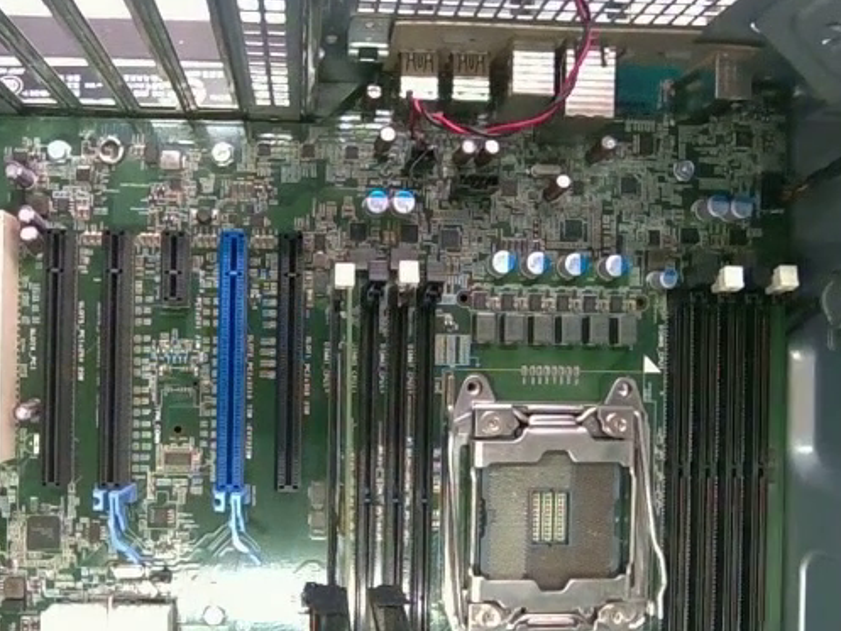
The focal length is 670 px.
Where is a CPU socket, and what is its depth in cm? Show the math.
Position in the image: (549, 515)
Opposite edges: (442, 512), (653, 517)
Size in the image = √((653 - 442)² + (517 - 512)²) = 211 px
Physical size ≈ 7.9 cm
Depth = focal length · physical size / size in the image = 670 · 7.9 / 211 = 25.1 cm
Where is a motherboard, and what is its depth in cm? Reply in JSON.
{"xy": [241, 362], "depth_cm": 23.6}
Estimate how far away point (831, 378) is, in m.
0.234
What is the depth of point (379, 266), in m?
0.223
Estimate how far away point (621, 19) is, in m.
0.206
